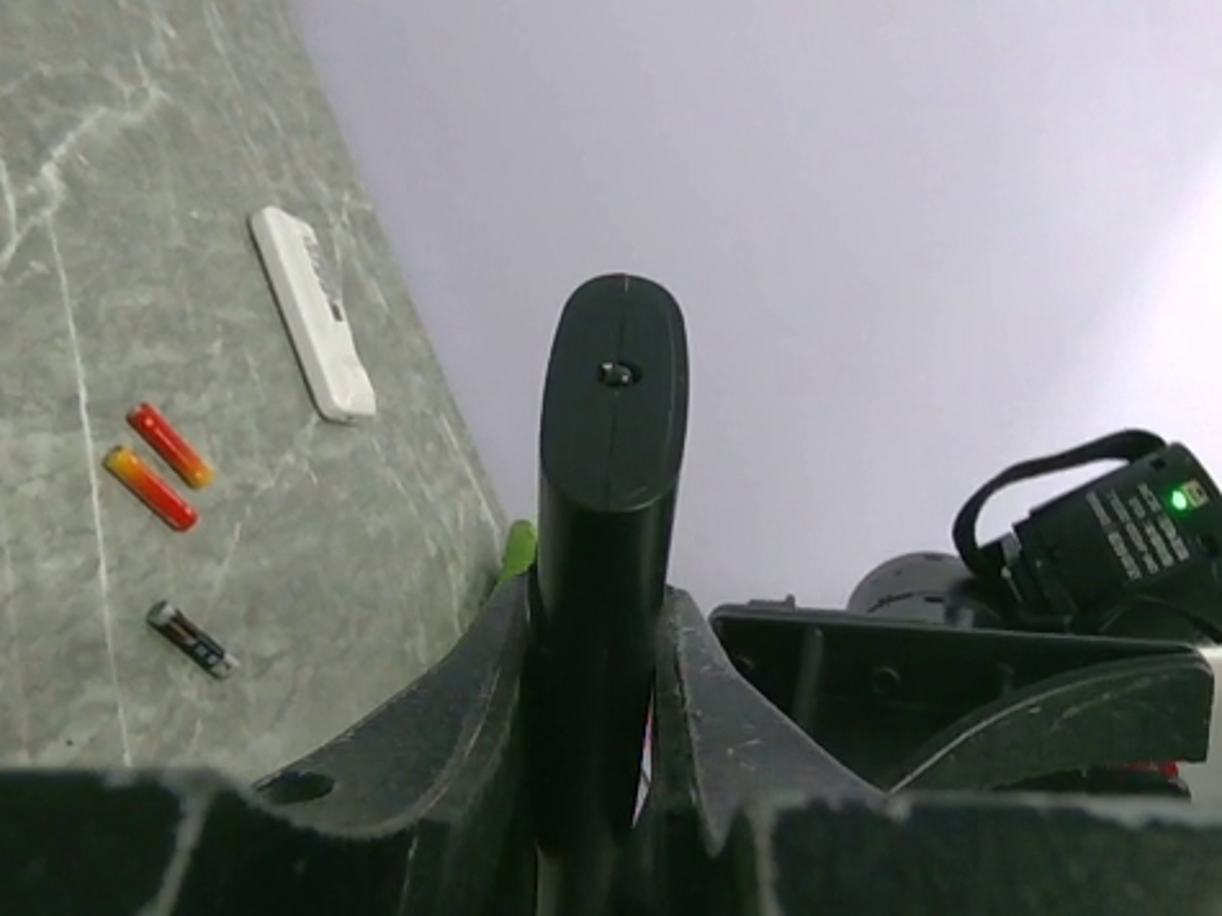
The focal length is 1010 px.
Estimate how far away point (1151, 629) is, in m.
0.267
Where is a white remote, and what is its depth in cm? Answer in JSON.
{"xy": [307, 297], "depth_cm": 58.2}
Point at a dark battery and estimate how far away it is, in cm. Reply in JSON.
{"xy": [171, 621], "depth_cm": 38.6}
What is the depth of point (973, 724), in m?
0.189
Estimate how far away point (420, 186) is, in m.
0.827
